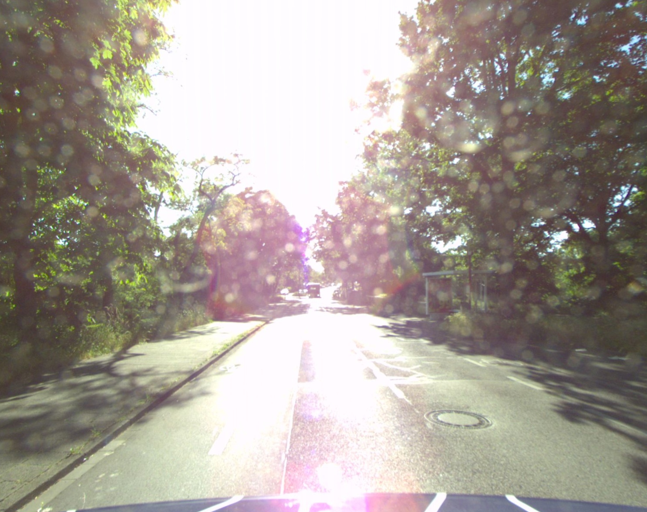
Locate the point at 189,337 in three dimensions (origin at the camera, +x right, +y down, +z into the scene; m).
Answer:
(-4.74, 2.90, 13.49)

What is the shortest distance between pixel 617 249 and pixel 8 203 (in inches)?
1141

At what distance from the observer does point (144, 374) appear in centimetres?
762

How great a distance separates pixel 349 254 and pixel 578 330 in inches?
1542

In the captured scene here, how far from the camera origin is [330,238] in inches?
1991

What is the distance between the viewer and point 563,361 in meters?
9.05

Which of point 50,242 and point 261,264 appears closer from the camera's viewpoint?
point 50,242

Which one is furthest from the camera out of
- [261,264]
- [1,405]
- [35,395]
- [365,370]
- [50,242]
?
[261,264]

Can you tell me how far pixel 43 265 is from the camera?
11.1 metres

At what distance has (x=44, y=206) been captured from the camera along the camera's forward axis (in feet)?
33.4

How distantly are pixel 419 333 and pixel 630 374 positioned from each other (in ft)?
26.1

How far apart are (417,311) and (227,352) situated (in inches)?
623

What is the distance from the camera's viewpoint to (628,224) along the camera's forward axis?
70.8 ft

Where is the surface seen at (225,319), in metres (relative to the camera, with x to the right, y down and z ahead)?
(-5.77, 3.74, 22.59)

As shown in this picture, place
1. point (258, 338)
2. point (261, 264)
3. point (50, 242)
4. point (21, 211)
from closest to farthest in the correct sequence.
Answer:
point (21, 211), point (50, 242), point (258, 338), point (261, 264)

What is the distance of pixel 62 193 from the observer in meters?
6.52

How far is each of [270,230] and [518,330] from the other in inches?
1316

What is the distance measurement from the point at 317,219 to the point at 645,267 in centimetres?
3359

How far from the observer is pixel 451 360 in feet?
31.2

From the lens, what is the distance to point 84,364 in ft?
27.6

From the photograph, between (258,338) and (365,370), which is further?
(258,338)

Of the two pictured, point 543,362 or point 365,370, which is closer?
point 365,370

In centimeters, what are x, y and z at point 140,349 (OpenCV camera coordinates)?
(-526, 267, 1087)
